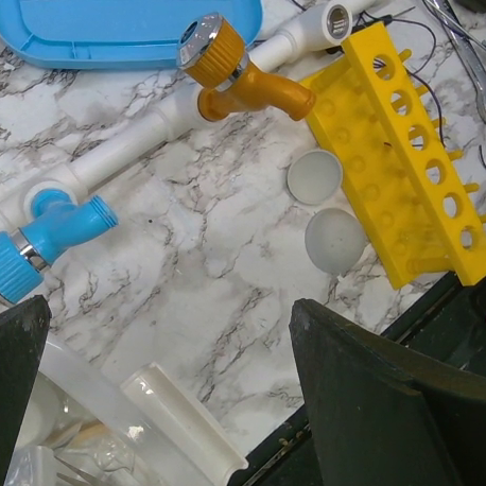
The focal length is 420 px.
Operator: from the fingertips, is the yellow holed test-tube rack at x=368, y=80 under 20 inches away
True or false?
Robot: True.
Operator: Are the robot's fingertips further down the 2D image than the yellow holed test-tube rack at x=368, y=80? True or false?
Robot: True.
